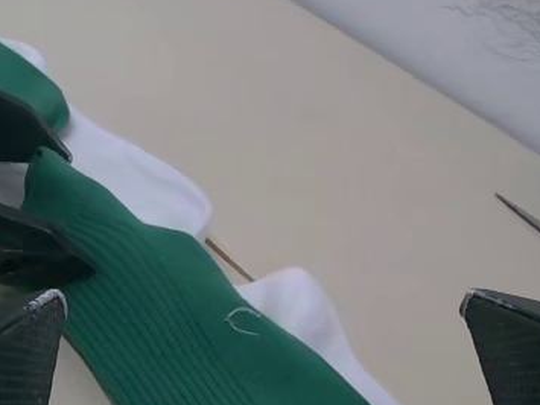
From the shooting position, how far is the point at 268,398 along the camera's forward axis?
0.647ft

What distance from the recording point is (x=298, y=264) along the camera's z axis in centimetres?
29.9

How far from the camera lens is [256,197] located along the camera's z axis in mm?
333

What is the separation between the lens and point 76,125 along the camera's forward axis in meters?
0.31

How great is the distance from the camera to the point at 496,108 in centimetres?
64.3

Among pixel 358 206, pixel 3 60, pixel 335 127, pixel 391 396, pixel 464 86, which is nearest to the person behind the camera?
pixel 391 396

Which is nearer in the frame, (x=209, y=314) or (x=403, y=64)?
(x=209, y=314)

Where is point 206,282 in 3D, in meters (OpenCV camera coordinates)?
(-0.024, 0.030, 0.222)

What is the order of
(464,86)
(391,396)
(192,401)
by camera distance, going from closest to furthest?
1. (192,401)
2. (391,396)
3. (464,86)

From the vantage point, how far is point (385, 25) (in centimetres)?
68.9

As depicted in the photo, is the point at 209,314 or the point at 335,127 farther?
the point at 335,127

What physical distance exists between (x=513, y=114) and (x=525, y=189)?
0.13 metres

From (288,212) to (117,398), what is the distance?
16.7cm

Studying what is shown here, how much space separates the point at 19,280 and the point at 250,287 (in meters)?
0.10

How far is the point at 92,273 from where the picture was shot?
0.692 feet

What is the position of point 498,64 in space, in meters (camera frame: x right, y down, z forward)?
(0.228, -0.137, 0.632)

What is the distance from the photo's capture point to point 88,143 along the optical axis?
0.30 m

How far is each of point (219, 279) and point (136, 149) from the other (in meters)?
0.12

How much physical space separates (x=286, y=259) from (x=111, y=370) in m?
0.12

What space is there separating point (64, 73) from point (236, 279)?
18.3cm

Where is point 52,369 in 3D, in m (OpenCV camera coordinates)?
(-0.037, 0.028, 0.096)

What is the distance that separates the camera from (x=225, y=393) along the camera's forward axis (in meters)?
0.20

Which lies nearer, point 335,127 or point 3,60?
point 3,60
